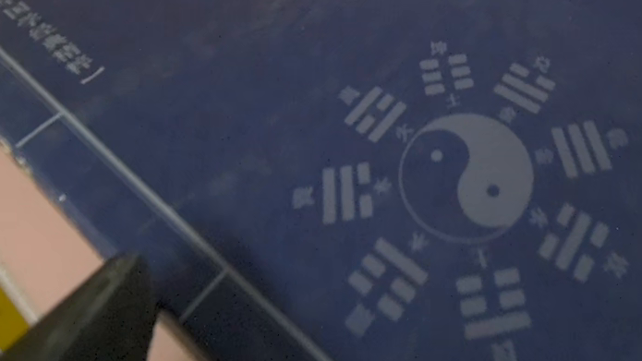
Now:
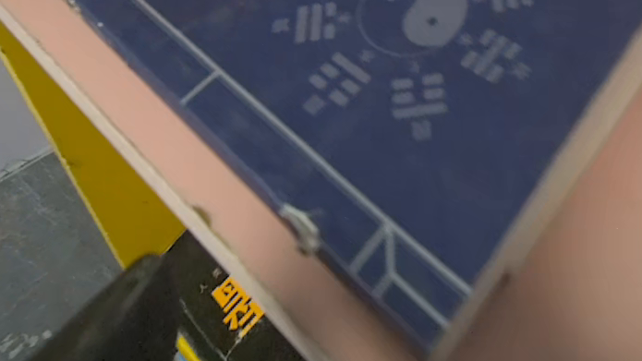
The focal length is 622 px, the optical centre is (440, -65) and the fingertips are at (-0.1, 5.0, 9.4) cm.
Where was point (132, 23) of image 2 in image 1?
[106, 196]
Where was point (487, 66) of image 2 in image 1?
[572, 256]
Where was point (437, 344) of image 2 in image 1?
out of view
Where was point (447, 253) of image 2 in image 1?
out of view
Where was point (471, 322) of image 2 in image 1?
out of view
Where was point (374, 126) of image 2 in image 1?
[441, 352]
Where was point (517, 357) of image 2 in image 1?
out of view
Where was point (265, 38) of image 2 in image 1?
[284, 217]
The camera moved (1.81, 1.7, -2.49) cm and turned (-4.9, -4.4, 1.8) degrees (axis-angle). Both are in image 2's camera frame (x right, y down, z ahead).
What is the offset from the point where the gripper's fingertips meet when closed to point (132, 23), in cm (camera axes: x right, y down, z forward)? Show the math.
Same point in image 1: (106, 196)
Lens distortion: small
With the camera's turn undone = (106, 196) rotated by (4.9, 4.4, -1.8) degrees = (181, 136)
Disparity in y = 136 - 23 = 113 px
Pixels from centre = 136 - (-65) = 201 px
Depth = (focal length * move down - pixels from centre * move ahead) / disparity = (622 * 1.7 - 201 * (-2.49)) / 113 = (1057.4 - (-500.49)) / 113 = 1557.89 / 113 = 13.8 cm
Right of the camera ~ -6.9 cm
Down from the camera ~ 1.8 cm
Offset = (right, down, depth) - fingertips = (-6.9, 1.8, 13.8) - (-0.1, 5.0, 9.4) = (-6.8, -3.2, 4.4) cm
Between the fingers? no
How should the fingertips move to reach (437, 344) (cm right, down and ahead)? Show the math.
Same point in image 1: out of view, so can't triangulate
Depth by eye ~ 9.8 cm
Right of the camera ~ -0.1 cm
Down from the camera ~ 6.0 cm
Offset = (right, down, depth) - fingertips = (-0.1, 6.0, 9.8) - (-0.1, 5.0, 9.4) = (0.0, 1.0, 0.4) cm
Between the fingers? maybe
